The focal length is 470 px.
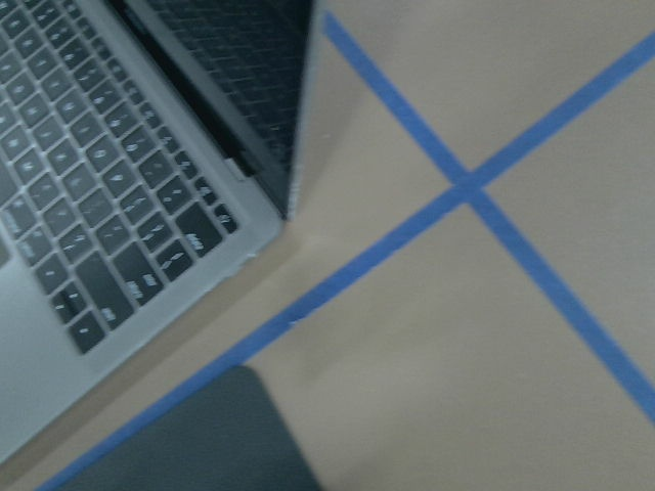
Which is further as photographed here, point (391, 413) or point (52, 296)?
point (52, 296)

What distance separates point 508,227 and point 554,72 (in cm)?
8.1

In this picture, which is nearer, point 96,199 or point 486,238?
point 486,238

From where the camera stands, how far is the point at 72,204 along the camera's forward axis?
25.2cm

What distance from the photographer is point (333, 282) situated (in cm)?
22.9

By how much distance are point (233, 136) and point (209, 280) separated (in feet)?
0.251

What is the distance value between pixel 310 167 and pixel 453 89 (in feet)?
0.268

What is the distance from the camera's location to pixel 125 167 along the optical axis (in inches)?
9.89

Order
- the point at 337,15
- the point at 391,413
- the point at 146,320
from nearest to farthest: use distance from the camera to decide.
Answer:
the point at 391,413, the point at 146,320, the point at 337,15

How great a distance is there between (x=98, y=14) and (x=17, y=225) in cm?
13.2

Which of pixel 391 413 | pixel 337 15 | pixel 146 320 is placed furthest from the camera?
pixel 337 15

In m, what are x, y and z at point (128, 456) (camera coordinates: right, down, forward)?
(-0.097, 0.104, 0.229)

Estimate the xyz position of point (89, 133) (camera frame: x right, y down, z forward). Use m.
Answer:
(-0.131, -0.061, 0.260)

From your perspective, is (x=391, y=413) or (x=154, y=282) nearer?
(x=391, y=413)

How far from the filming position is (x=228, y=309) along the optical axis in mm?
235

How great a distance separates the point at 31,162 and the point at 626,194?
0.305 metres

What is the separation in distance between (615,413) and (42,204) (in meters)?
0.296

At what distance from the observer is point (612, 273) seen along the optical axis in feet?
0.679

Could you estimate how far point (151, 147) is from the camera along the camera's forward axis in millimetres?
251

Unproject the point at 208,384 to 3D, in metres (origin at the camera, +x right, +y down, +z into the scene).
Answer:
(-0.058, 0.068, 0.229)

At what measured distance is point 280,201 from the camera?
0.757ft

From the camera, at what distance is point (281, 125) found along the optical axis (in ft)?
0.804

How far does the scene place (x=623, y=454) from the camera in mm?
193
